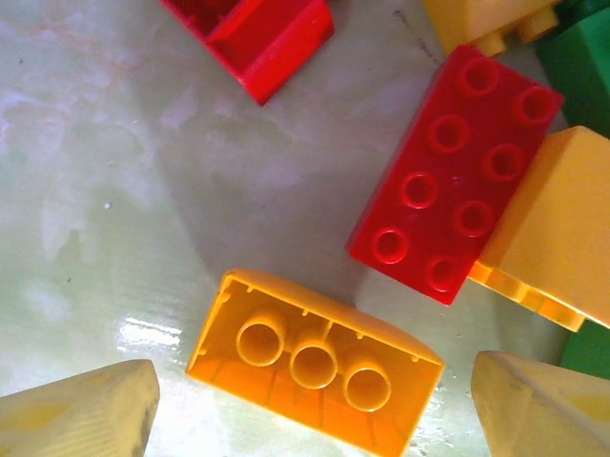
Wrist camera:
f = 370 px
Q1. Would a rule saying the gripper must be to the right of the smooth-faced yellow block at (479, 23), in the camera's view, be satisfied?
A1. no

Q2. If a laser pointer held at the green lego at (575, 57) put its dot on the smooth-faced yellow block at (479, 23), in which direction across the image was it shining, right or left?
A2. left

